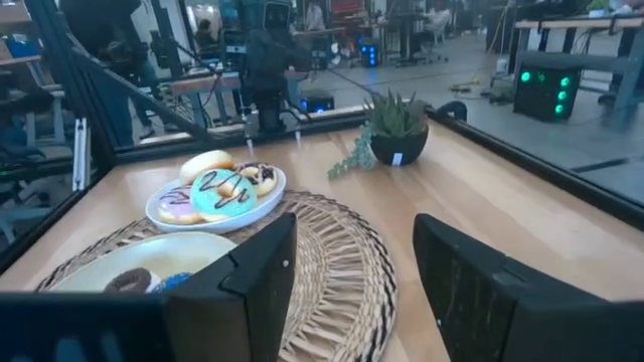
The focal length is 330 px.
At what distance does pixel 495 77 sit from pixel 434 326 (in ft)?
14.457

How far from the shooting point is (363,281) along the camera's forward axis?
315 millimetres

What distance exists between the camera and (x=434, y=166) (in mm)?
525

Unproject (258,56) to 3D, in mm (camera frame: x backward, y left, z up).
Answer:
(-519, 103, 197)

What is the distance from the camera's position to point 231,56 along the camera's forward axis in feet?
1.706

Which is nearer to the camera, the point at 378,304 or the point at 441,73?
the point at 378,304

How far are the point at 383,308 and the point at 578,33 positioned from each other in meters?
4.041

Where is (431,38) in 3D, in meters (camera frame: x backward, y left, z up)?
(-4.547, -1.517, 1.989)

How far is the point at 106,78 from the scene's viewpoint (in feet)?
2.159

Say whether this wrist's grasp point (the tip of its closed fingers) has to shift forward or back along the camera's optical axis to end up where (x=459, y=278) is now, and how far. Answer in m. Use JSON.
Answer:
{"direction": "back", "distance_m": 0.032}

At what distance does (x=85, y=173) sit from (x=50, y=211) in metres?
0.124

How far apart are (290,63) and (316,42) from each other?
64 mm

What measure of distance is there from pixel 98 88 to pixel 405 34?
455.8 centimetres

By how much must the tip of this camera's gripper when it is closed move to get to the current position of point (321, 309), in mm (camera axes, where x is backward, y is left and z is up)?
(-179, 12, -95)

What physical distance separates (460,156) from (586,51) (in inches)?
142.64

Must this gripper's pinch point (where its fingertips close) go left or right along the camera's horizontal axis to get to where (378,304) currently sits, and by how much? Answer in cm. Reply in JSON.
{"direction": "right", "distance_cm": 3.9}

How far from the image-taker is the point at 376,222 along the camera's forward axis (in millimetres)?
404

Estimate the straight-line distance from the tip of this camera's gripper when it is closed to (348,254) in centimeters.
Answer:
25.1

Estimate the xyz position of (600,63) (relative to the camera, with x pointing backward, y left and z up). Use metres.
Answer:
(-2.863, -2.457, 1.035)

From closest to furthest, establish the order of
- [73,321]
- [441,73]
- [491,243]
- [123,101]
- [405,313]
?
[73,321], [405,313], [491,243], [123,101], [441,73]

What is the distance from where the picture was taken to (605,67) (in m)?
2.846

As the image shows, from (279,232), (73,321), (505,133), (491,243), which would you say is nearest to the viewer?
(73,321)

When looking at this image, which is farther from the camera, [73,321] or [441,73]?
[441,73]

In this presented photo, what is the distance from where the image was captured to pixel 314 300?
0.975 feet

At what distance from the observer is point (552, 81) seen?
294.0 cm

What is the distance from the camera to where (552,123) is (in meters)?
3.060

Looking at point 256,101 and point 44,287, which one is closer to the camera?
point 44,287
